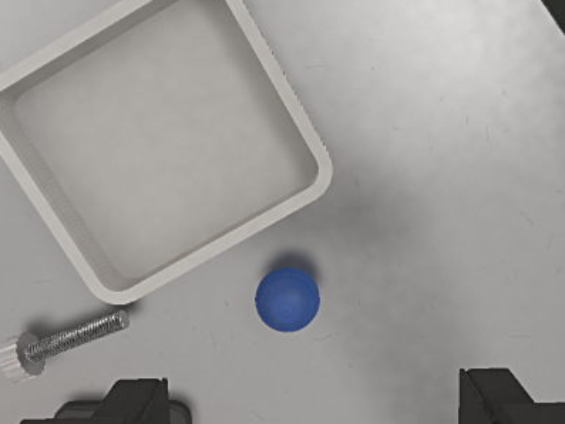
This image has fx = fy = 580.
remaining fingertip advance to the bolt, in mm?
~127 millimeters

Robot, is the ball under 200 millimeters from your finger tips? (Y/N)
Y

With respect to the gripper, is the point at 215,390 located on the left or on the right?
left

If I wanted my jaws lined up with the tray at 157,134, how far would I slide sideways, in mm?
left by 77 millimeters

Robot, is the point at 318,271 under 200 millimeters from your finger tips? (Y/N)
Y

